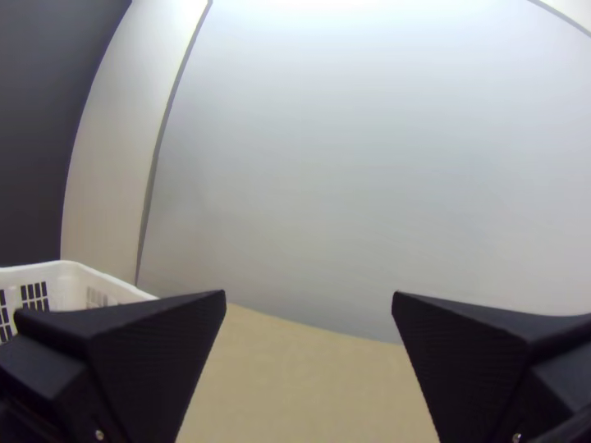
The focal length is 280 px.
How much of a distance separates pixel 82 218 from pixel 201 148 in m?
0.61

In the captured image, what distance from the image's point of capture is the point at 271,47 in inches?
27.72

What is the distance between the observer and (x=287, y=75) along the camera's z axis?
694 millimetres

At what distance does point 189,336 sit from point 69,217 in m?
1.22

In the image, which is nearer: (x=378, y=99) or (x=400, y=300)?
(x=400, y=300)

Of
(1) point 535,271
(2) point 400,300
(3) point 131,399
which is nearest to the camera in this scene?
(3) point 131,399

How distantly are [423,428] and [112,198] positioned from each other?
40.37 inches

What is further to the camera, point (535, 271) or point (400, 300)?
point (535, 271)

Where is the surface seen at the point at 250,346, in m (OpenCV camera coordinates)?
(-0.069, 0.188, 0.393)

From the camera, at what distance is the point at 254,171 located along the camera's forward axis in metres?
0.71

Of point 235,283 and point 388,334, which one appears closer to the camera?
point 388,334

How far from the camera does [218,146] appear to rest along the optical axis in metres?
0.73

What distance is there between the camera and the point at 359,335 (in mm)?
656

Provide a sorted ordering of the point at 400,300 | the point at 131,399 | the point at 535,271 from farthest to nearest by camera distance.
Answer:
the point at 535,271 > the point at 400,300 > the point at 131,399

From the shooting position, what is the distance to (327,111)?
0.67 m

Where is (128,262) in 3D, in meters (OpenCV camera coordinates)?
(-0.552, 0.133, 0.811)

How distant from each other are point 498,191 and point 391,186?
29.7 cm

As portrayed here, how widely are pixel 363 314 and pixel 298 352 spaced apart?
30.1 centimetres

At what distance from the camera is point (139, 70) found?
2.663ft

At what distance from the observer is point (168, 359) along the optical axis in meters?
0.07

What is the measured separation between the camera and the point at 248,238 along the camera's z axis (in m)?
0.71

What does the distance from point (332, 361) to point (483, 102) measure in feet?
2.38

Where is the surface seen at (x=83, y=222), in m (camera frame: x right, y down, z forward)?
(-0.820, 0.000, 0.869)
